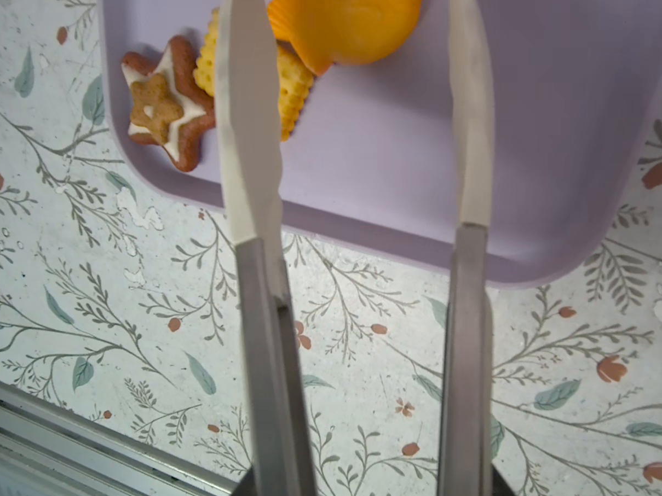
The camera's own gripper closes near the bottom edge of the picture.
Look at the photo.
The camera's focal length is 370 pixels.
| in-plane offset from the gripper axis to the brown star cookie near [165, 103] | Left: 92 millimeters / up: 75 millimeters |
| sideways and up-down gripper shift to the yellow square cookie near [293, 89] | Left: 34 millimeters / up: 81 millimeters |
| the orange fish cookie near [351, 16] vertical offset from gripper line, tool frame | Up: 103 millimeters |
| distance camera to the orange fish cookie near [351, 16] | 129 millimeters |
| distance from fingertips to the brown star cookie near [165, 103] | 160 millimeters |
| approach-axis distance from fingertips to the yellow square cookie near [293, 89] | 100 millimeters |
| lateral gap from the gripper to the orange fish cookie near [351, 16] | Left: 9 millimeters |
